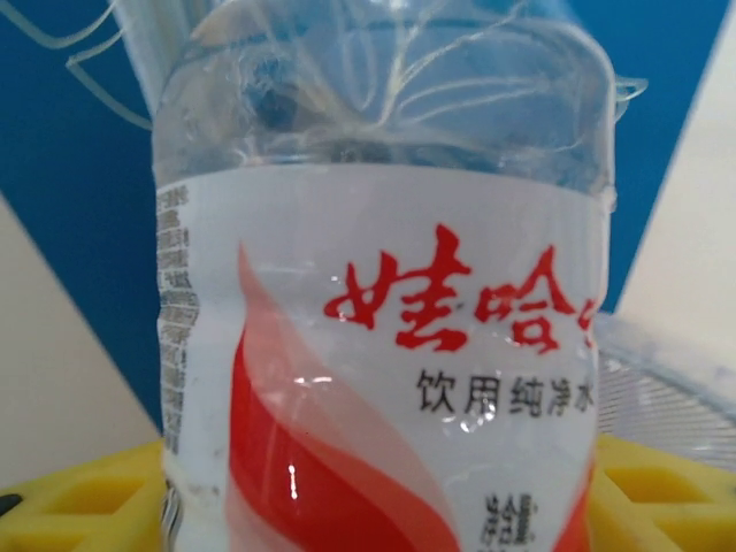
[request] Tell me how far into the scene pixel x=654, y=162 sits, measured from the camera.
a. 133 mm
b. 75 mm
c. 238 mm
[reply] c
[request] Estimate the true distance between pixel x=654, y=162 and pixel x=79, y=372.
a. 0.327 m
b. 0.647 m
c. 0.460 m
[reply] a
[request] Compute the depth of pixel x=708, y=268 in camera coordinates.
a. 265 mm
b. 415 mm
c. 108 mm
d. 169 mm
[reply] a
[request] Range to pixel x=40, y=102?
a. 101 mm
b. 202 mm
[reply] b
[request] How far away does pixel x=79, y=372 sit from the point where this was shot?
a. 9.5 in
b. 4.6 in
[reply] a
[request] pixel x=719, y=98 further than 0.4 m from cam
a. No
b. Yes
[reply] a
